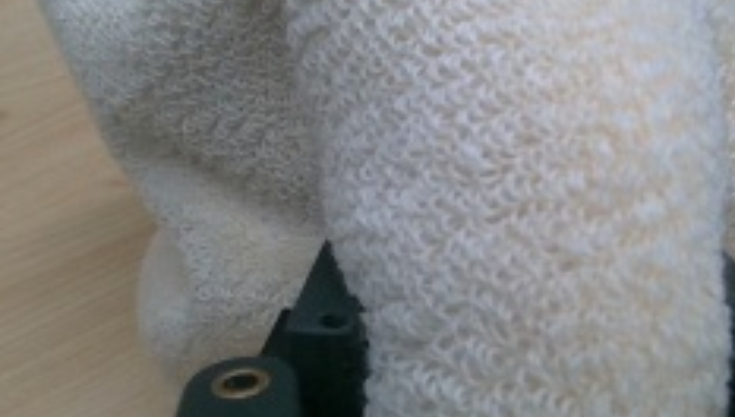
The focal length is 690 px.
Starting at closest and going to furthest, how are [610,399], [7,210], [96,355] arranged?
[610,399], [96,355], [7,210]

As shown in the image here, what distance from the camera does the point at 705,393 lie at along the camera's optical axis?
0.067 m

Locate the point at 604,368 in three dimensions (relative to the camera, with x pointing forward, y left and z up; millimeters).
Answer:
(65, -24, -16)

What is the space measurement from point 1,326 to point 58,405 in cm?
3.3

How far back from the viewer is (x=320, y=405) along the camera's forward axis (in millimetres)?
78

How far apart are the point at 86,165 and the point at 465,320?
22.7 cm

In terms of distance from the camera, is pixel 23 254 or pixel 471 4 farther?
pixel 23 254

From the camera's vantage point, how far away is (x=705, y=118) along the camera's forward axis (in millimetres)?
73

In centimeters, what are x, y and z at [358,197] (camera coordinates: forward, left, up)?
(7.8, 0.1, 0.1)

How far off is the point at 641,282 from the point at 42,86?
271 millimetres

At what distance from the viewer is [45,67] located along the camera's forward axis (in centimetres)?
28.9

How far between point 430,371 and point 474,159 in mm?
23

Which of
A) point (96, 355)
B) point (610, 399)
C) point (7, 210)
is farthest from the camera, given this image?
point (7, 210)

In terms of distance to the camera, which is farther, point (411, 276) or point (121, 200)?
point (121, 200)

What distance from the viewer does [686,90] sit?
7.2cm

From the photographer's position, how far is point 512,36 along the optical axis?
0.072 metres

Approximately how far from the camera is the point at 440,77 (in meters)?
0.073

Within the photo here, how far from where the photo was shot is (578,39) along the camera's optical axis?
0.072m

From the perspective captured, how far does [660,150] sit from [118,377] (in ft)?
0.641

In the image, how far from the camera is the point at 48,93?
0.925 ft

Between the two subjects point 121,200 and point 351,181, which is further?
point 121,200

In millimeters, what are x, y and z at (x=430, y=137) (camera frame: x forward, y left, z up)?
(73, -7, 8)
